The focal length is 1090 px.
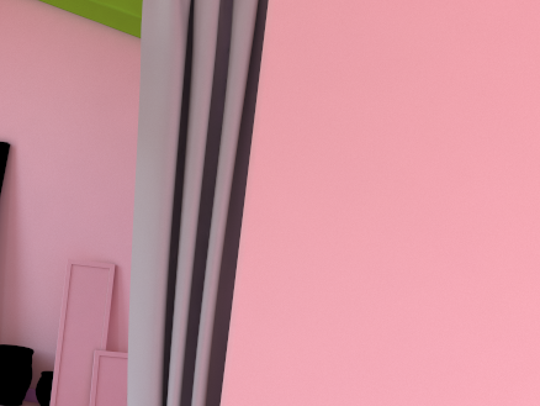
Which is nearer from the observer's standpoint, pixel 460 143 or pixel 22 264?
pixel 460 143

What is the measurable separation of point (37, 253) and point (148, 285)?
21.2 ft

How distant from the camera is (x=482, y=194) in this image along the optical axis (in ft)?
9.49

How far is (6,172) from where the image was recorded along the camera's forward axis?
9.41 m

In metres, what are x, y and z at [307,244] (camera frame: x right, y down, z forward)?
(0.10, 0.11, 2.95)

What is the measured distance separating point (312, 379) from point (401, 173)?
0.59 meters

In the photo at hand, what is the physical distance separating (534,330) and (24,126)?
23.6 feet

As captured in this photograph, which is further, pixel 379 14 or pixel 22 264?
pixel 22 264

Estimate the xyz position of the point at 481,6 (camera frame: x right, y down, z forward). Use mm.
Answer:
(546, -510, 2905)

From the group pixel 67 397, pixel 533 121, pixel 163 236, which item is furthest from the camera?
pixel 67 397

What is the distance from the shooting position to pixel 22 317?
9354mm

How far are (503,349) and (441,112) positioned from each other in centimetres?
63

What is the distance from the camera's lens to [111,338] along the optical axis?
9.23 meters

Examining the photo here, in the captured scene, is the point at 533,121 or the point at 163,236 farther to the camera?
the point at 163,236

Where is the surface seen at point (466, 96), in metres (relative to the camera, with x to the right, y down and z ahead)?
(0.51, -0.28, 2.90)

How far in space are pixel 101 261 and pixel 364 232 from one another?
6.56 m

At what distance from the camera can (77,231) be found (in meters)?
9.30

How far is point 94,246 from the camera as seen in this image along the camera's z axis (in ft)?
30.4

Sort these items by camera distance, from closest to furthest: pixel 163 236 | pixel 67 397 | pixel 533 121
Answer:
pixel 533 121, pixel 163 236, pixel 67 397

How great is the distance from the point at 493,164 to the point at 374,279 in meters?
0.43

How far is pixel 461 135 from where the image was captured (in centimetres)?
290

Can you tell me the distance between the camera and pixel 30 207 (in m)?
9.37

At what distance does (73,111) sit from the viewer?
9.34 m
